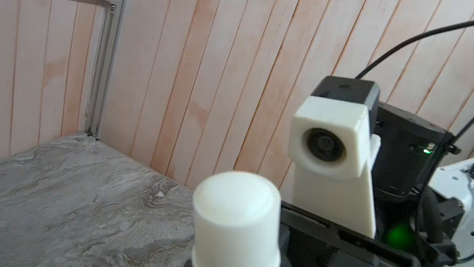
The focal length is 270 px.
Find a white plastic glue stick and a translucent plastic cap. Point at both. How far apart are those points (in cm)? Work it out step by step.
White plastic glue stick: pixel (235, 253), depth ≈ 6.8 cm
Translucent plastic cap: pixel (235, 199), depth ≈ 7.1 cm
Offset in the image plane ≈ 1.2 cm
Depth offset = 7.1 - 6.8 = 0.3 cm
Straight-line distance = √(offset in the image plane² + depth offset²) = √(1.2² + 0.3²) = 1.2 cm
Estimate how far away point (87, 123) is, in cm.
81.6
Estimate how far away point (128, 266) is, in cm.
47.4
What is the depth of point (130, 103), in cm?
80.3
